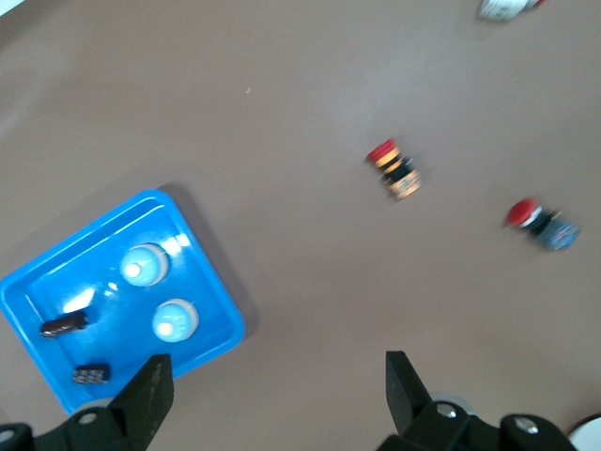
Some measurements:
Find the distance between the spot at (469, 323) and the camera. Give it in m. Format: JSON
Answer:
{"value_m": 0.525}
Based on this photo, what's the distance between the spot at (117, 126) and the spot at (469, 323), in m? Format: JSON
Answer:
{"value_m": 0.594}
Looking at this photo, what's the depth of the spot at (117, 126), in m? Format: JSON
Answer:
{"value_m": 0.539}
Along the viewing direction, how far away is the spot at (338, 144), in m? Format: JSON
Answer:
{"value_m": 0.514}
Along the optical axis, what's the offset from the spot at (423, 427) to the spot at (340, 117), in m? Format: JSON
Answer:
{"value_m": 0.412}
